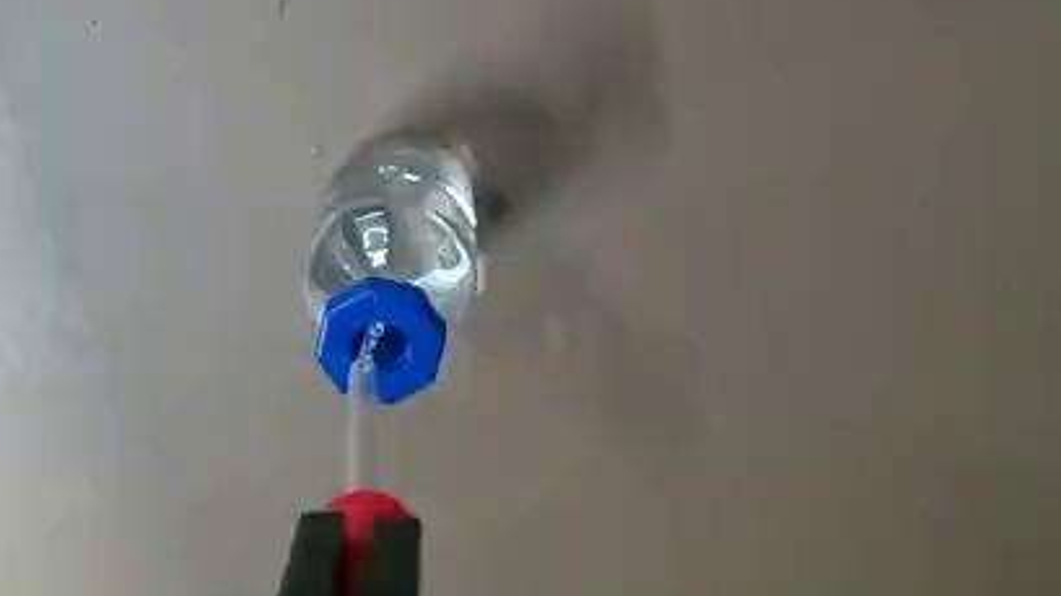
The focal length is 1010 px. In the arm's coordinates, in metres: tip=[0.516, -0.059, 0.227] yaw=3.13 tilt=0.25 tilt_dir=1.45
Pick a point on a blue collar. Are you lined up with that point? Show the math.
Blue collar: at (387, 343)
Where the gripper would land: (409, 169)
Error right in the picture ≈ -0.004 m
Error up in the picture ≈ -0.027 m
Picture right, in the arm's axes = (cos(yaw), sin(yaw)) = (cos(3.13), sin(3.13)) = (-1.000, 0.012)
Picture up, in the arm's axes = (-sin(yaw), cos(yaw)) = (-0.012, -1.000)
Move = error right × picture right + error up × picture up = -0.004 × (-1.000, 0.012) + (-0.027) × (-0.012, -1.000) = (0.004, 0.027) m
New position = tip + move = (0.516, -0.059) + (0.004, 0.027) = (0.520, -0.032) m
Distance to move = √(0.004² + 0.027²) = 0.027 m
Lined up (within 0.02 m)? 0.027 ≥ 0.02, so no
